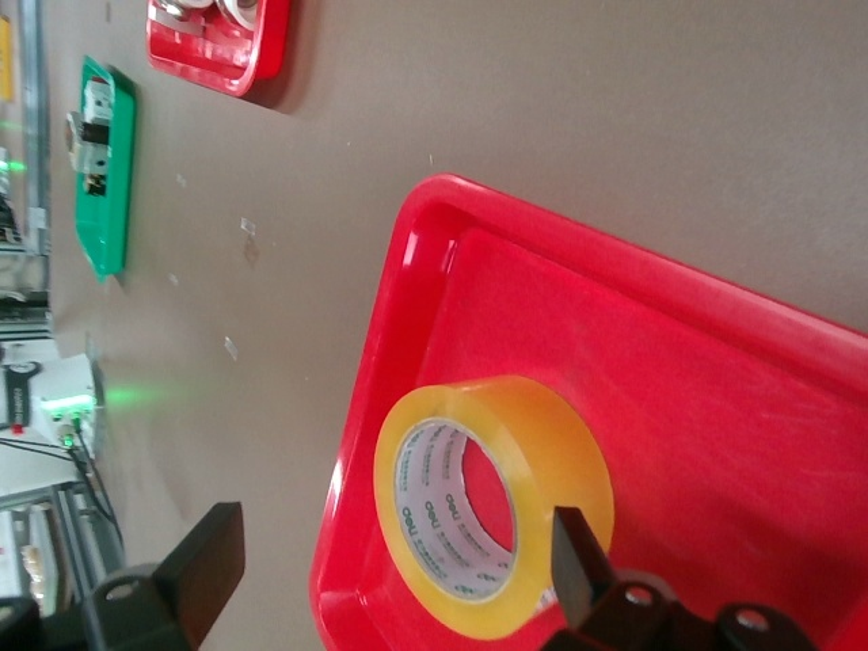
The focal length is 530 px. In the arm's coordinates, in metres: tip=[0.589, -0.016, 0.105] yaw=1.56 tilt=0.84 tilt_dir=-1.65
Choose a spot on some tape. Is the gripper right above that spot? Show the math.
Tape: pixel (543, 440)
Spot straight below the gripper: (528, 471)
Error right in the image: about -0.003 m
Error up in the image: about 0.009 m
Image right, in the arm's axes = (cos(yaw), sin(yaw)) = (cos(1.56), sin(1.56)) = (0.011, 1.000)
Image up, in the arm's axes = (-sin(yaw), cos(yaw)) = (-1.000, 0.011)
Move = error right * image right + error up * image up = -0.003 * (0.011, 1.000) + 0.009 * (-1.000, 0.011) = (-0.009, -0.003) m
New position = tip + move = (0.589, -0.016) + (-0.009, -0.003) = (0.580, -0.019) m
Distance to move = sqrt((-0.009)^2 + (-0.003)^2) = 0.009 m
Lined up (within 0.02 m)? 0.009 < 0.02, so yes
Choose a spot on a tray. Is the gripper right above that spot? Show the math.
Tray: pixel (678, 353)
Spot straight below the gripper: (528, 471)
Error right in the image: about 0.040 m
Error up in the image: about 0.046 m
Image right, in the arm's axes = (cos(yaw), sin(yaw)) = (cos(1.56), sin(1.56)) = (0.011, 1.000)
Image up, in the arm's axes = (-sin(yaw), cos(yaw)) = (-1.000, 0.011)
Move = error right * image right + error up * image up = 0.040 * (0.011, 1.000) + 0.046 * (-1.000, 0.011) = (-0.046, 0.041) m
New position = tip + move = (0.589, -0.016) + (-0.046, 0.041) = (0.543, 0.025) m
Distance to move = sqrt((-0.046)^2 + 0.041^2) = 0.062 m
Lined up (within 0.02 m)? 0.062 >= 0.02, so no
